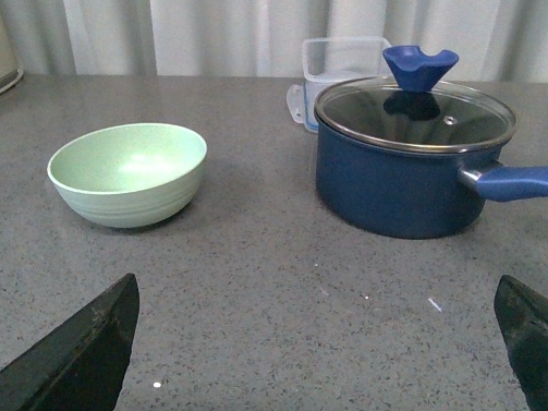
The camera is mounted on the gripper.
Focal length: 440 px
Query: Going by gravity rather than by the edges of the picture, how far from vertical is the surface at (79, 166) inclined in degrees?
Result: 22
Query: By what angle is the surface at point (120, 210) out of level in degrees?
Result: 75
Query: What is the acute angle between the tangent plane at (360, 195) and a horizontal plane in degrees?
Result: 86
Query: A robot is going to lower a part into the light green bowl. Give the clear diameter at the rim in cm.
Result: 12.3
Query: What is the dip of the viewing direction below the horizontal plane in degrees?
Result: 33
